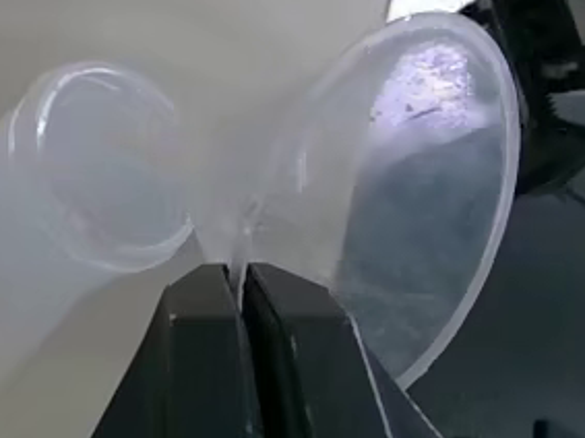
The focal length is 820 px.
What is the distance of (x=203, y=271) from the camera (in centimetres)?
9.1

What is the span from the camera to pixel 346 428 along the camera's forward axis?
64 mm

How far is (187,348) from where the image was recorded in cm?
7.1

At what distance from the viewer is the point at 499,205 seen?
0.165 metres

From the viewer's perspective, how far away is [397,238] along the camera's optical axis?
0.505 feet

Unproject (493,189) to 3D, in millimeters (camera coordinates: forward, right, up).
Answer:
(165, 38, 6)

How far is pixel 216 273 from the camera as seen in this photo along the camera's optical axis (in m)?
0.091

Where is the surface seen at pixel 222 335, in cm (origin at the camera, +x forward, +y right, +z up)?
(7.3, -0.6, -1.0)

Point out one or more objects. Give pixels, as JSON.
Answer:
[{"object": "funnel", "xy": [402, 197]}]

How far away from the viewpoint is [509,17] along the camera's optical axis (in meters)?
0.333

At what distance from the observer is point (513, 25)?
333mm
